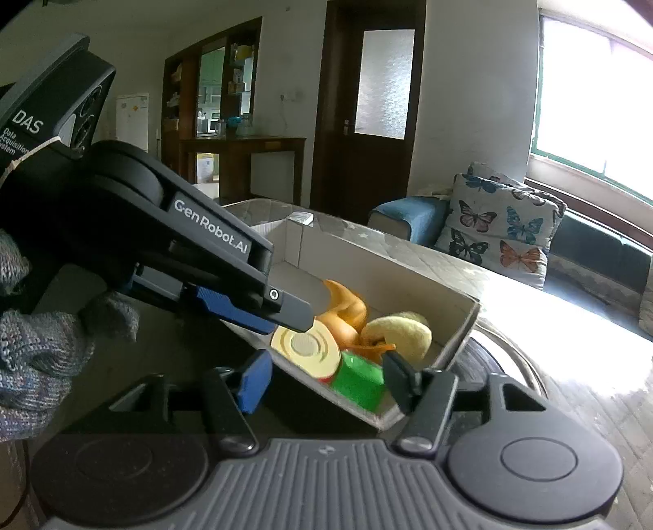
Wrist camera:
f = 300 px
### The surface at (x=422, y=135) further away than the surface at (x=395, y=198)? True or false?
false

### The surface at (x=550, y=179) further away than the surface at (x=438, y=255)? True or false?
true

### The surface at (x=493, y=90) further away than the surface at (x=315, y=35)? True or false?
false

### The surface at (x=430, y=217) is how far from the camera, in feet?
Approximately 4.5 ft.

